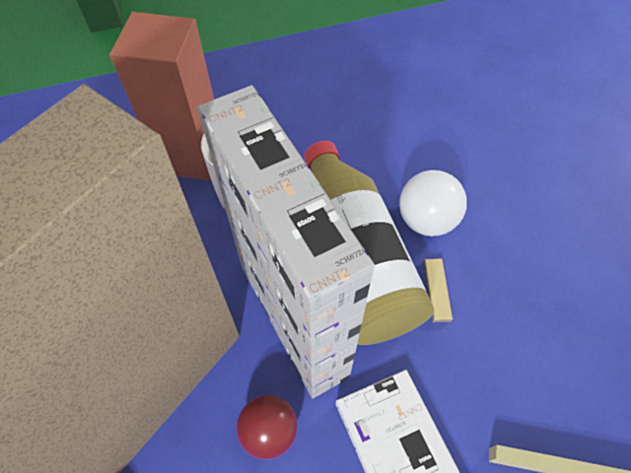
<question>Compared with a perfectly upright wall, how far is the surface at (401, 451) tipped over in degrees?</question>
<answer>90</answer>
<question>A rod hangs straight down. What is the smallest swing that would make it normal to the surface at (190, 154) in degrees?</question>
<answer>90</answer>
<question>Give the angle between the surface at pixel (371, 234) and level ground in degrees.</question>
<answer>6</answer>
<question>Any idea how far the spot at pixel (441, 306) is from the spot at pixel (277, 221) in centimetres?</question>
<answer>22.8</answer>
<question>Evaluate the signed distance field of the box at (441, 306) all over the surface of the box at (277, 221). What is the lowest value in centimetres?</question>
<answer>8.3</answer>
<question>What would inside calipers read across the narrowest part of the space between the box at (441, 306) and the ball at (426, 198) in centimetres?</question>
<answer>2.0</answer>
